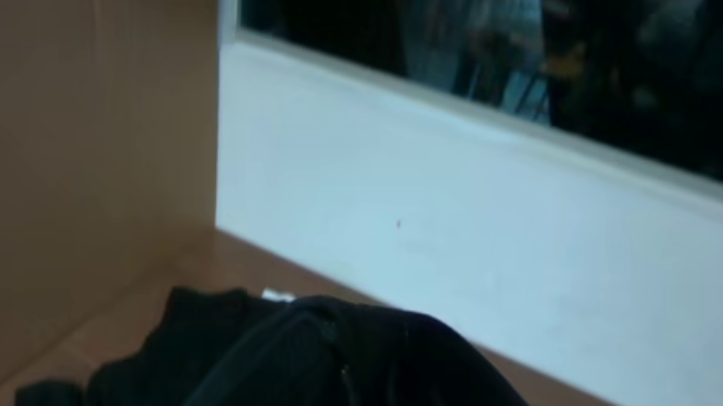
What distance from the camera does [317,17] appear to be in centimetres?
75.2

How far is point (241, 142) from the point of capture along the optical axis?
88.4cm

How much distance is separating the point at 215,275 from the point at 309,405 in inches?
33.55

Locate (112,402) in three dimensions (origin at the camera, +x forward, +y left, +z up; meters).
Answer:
(0.630, 0.309, -0.247)

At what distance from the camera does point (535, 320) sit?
788 millimetres

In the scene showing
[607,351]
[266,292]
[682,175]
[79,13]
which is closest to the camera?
[79,13]

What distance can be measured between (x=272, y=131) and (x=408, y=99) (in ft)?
0.825

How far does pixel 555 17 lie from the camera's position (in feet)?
2.045

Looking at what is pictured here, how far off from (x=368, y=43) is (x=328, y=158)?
193 millimetres

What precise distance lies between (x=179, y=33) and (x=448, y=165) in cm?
43.0

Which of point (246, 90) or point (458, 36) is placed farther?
point (246, 90)

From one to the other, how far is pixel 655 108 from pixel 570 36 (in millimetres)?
142

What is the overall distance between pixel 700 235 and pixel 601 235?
0.385 feet

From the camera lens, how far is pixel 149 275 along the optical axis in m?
0.842

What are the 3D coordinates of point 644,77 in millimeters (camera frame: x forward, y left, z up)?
(611, -355, 156)

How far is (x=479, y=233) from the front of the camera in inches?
30.07

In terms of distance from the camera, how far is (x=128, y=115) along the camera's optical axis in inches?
26.91

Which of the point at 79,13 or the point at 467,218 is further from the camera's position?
the point at 467,218

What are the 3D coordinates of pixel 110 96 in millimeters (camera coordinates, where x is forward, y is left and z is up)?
(643, 320, 136)

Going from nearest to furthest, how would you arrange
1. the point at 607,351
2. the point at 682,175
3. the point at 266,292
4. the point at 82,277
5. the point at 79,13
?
1. the point at 79,13
2. the point at 682,175
3. the point at 82,277
4. the point at 607,351
5. the point at 266,292

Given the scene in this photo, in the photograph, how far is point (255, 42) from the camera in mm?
792

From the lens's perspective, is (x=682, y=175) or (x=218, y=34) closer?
(x=682, y=175)

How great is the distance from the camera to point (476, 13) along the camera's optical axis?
658 mm
